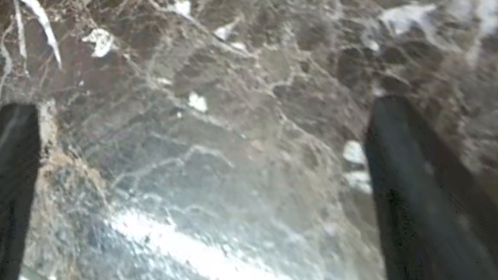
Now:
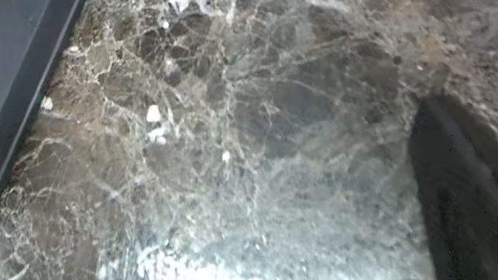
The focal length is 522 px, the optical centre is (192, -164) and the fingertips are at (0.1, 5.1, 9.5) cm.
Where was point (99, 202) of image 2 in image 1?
[272, 241]
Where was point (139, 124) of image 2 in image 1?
[333, 160]
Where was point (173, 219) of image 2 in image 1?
out of view
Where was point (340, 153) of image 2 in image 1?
out of view
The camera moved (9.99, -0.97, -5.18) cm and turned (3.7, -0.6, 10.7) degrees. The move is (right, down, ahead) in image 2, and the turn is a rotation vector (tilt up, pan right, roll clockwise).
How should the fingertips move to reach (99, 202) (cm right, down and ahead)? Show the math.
Match in image 1: (272, 241)
Lens distortion: small
Without the rotation = (272, 241) rotated by (-3.7, 0.6, -10.7) degrees = (363, 275)
Disparity in x = 363 - 99 = 264 px
Pixels from centre = 363 - 192 = 171 px
Depth = (focal length · move right - pixels from centre · move ahead) / disparity = (522 · 9.99 - 171 · (-5.18)) / 264 = (5214.78 - (-885.78)) / 264 = 6100.56 / 264 = 23.1 cm
Right of the camera ≈ -4.1 cm
Down from the camera ≈ 15.1 cm
Offset = (right, down, depth) - fingertips = (-4.1, 15.1, 23.1) - (0.1, 5.1, 9.5) = (-4.2, 10.0, 13.6) cm
Between the fingers? no
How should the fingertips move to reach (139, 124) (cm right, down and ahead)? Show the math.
Match in image 1: (333, 160)
Lens distortion: small
Without the rotation = (333, 160) rotated by (-3.7, 0.6, -10.7) degrees = (409, 175)
Disparity in x = 409 - 139 = 270 px
Pixels from centre = 409 - 192 = 217 px
Depth = (focal length · move right - pixels from centre · move ahead) / disparity = (522 · 9.99 - 217 · (-5.18)) / 270 = (5214.78 - (-1124.06)) / 270 = 6338.84 / 270 = 23.5 cm
Right of the camera ≈ -2.4 cm
Down from the camera ≈ 12.1 cm
Offset = (right, down, depth) - fingertips = (-2.4, 12.1, 23.5) - (0.1, 5.1, 9.5) = (-2.5, 7.0, 14.0) cm
Between the fingers? no
